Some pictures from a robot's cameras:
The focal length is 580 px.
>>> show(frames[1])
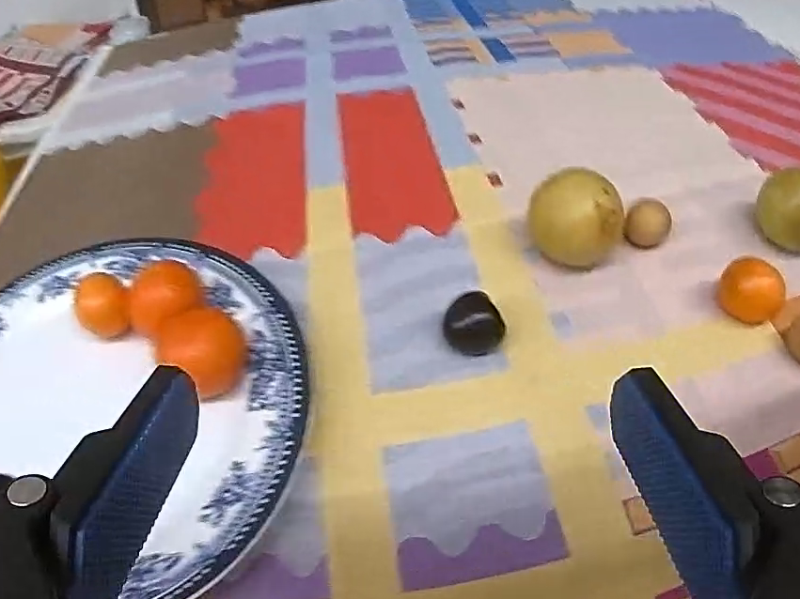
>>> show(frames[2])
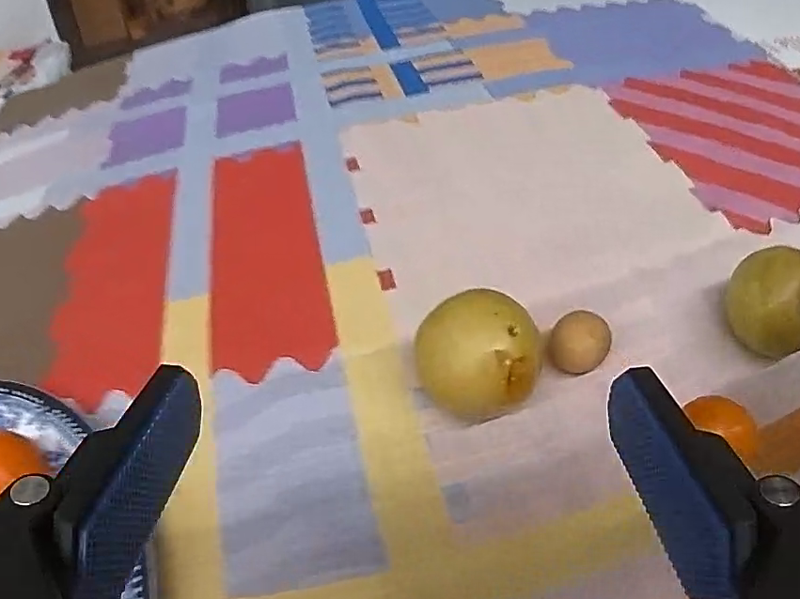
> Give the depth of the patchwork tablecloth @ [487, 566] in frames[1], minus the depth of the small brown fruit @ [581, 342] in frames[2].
-42 millimeters
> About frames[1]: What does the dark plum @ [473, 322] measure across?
26 millimeters
